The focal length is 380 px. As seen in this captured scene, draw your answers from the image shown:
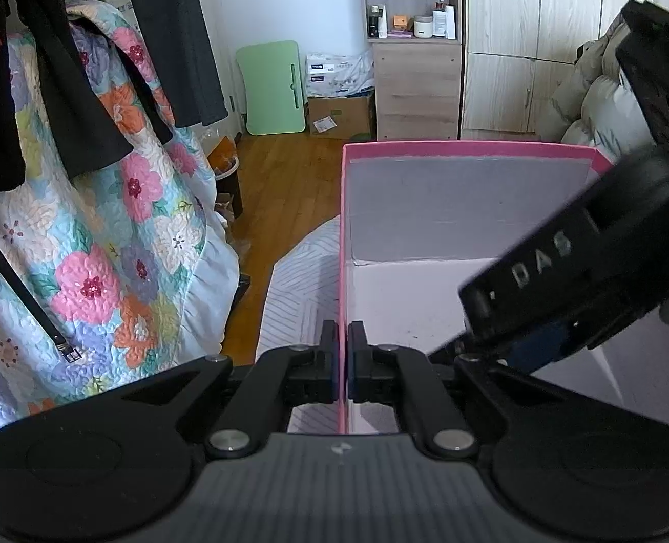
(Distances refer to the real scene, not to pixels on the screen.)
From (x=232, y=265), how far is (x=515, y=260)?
1100mm

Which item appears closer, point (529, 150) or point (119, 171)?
point (529, 150)

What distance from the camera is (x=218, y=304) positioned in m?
1.078

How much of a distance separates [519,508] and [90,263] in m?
0.713

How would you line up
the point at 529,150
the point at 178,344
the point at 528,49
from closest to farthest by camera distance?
the point at 529,150 < the point at 178,344 < the point at 528,49

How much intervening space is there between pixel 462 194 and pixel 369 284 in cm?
10.2

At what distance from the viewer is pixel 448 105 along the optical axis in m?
1.789

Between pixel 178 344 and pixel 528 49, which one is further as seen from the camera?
pixel 528 49

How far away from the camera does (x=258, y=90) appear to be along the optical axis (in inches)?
84.19

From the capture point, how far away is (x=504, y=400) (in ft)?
0.220

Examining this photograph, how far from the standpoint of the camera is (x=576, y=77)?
38.64 inches

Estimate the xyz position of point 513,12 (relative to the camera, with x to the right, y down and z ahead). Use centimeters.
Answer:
(86.1, -121.8, 136.2)

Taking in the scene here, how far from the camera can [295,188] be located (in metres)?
1.794

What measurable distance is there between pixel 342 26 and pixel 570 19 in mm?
1248

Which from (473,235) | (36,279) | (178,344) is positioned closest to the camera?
(473,235)

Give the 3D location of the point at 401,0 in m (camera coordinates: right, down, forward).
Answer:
(0.344, -1.380, 1.573)

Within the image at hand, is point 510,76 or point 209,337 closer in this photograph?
point 209,337

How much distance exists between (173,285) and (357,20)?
1.725 metres

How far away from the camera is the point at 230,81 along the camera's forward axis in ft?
6.768

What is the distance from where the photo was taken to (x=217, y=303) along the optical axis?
107.2cm

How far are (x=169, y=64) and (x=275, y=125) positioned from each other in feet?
5.424

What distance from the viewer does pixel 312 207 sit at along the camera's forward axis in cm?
166.7

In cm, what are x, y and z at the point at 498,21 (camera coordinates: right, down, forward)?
(79.1, -117.8, 141.3)
